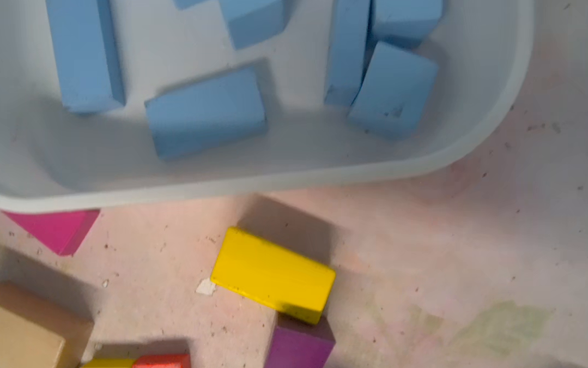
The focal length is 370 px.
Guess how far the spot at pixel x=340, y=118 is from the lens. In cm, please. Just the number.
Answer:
21.2
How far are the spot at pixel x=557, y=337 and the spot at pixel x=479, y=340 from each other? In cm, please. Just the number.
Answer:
4.2
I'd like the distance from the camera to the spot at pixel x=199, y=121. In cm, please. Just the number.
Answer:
19.4
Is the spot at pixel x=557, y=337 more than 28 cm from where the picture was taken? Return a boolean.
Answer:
False
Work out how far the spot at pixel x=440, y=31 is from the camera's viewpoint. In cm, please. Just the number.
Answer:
20.6
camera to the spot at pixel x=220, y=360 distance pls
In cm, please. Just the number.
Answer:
20.0
